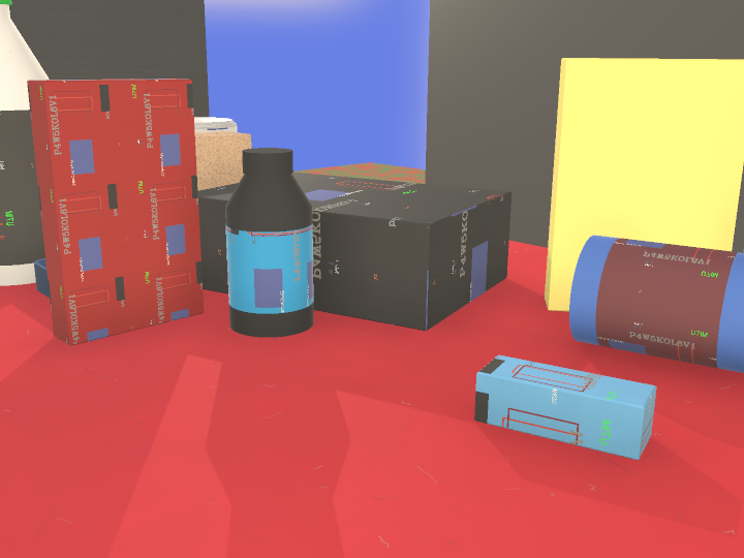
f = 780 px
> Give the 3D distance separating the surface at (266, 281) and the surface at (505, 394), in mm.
172
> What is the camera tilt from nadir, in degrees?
75
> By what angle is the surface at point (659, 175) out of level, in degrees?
90
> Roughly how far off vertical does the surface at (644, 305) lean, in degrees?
9
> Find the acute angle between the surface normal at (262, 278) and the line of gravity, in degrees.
90
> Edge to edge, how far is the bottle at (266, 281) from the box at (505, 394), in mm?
143
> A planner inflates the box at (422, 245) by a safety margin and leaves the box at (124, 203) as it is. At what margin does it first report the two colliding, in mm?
36
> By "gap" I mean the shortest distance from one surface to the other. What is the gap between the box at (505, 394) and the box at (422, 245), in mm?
105
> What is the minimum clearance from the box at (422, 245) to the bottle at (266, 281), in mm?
10
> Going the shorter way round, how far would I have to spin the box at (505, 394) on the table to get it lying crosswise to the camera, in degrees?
30
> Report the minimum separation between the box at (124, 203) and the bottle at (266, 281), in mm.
24
